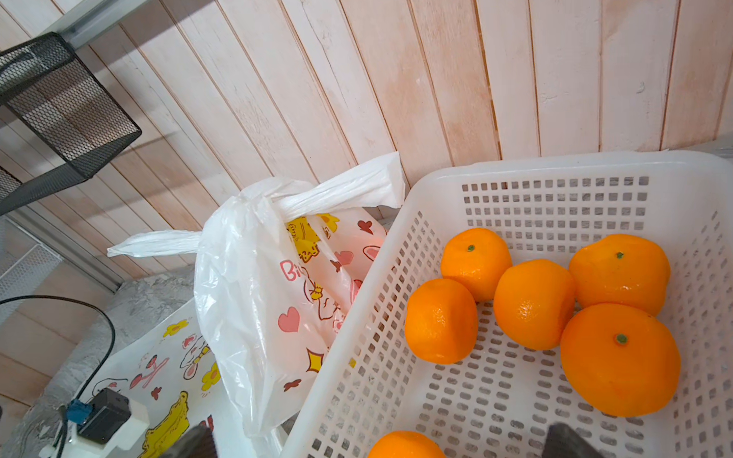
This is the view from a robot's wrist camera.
Let me know the depth of the point at 450,441. Use mm.
292 mm.
Work out which of the point at 422,409 and the point at 410,139 is closer to the camera.
The point at 422,409.
Measure the point at 725,297 to the point at 33,356, straight line. Use mm.
1029 mm.
Work out which of the point at 725,297 and the point at 33,356 is closer to the camera.
The point at 725,297.
Which object, the point at 270,326 or the point at 599,402, has more distance to the camera?
The point at 270,326.
